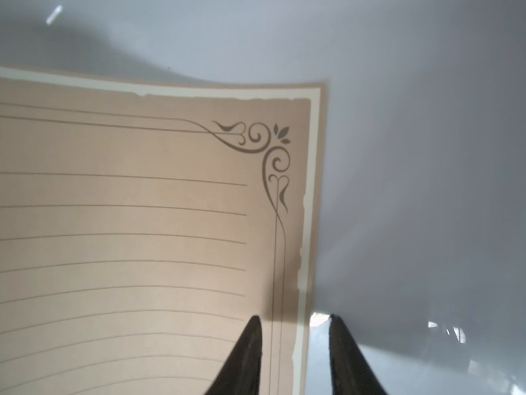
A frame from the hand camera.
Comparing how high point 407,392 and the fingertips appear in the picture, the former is lower.
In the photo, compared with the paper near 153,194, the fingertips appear lower.
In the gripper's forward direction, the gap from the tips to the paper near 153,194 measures 2.7 centimetres.
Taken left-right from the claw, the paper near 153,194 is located 6.4 centimetres to the left.
